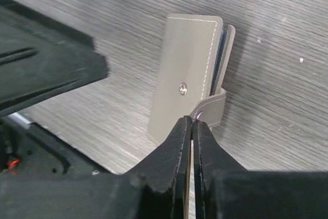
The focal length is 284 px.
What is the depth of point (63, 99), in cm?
30.2
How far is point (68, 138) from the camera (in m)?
0.305
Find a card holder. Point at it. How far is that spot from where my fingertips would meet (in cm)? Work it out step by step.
Where the fingertips would meet: at (191, 127), depth ≈ 14.9 cm
Card holder: at (189, 74), depth ≈ 19.9 cm
Ahead = object depth - fingertip depth = 19.9 - 14.9 = 5.0 cm
Right of the fingertips ≈ -0.2 cm
Down from the fingertips ≈ -3.1 cm
Total distance = sqrt(ahead^2 + right^2 + down^2) = sqrt(5.0^2 + (-0.2)^2 + (-3.1)^2) = 5.9 cm
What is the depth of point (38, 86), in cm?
14.1
